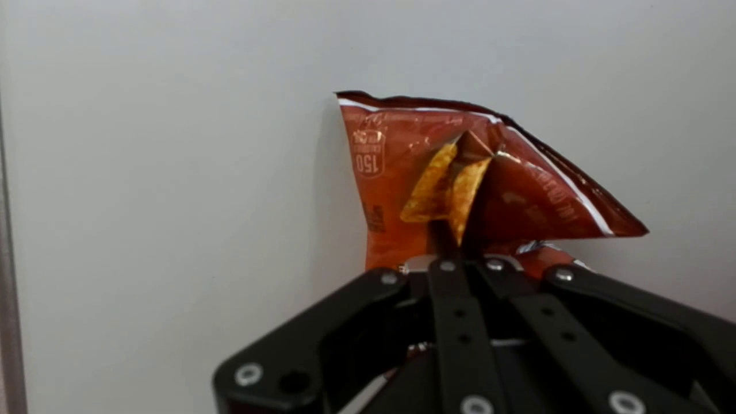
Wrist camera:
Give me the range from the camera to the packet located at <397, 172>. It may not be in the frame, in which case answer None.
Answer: Approximately 6.2 in.
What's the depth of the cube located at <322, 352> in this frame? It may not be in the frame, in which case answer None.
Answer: None
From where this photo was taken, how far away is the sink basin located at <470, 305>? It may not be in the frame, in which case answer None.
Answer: None
